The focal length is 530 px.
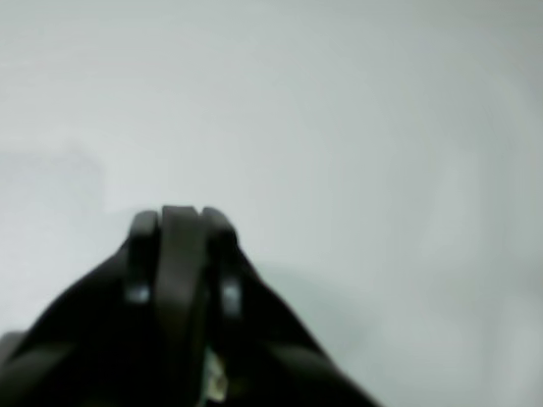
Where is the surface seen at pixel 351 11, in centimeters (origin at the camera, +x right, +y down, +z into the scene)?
(1.9, -4.9, 15.1)

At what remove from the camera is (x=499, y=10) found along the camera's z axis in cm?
16.5

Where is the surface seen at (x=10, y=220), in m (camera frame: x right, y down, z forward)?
(-0.059, 0.003, 0.113)

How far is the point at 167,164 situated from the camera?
12.8cm

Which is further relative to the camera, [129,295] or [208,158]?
[208,158]

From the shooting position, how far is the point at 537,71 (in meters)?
0.166

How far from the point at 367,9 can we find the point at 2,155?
0.330ft

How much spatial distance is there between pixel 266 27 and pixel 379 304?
0.247ft

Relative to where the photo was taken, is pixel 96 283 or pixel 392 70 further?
pixel 392 70

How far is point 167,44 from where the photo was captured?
0.437 ft

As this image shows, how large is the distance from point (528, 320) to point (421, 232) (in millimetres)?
37

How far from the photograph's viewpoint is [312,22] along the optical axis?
147mm

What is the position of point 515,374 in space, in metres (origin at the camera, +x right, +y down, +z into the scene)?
(0.062, 0.045, 0.147)

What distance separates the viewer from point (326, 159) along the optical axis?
0.463 ft

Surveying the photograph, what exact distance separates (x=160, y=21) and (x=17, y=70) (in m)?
0.037

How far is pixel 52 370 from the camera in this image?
0.218 ft

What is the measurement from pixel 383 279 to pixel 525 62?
74 millimetres

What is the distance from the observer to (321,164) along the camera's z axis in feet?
0.460

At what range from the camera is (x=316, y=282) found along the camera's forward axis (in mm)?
134

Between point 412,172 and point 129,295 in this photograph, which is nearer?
point 129,295

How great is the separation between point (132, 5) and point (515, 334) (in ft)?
0.421
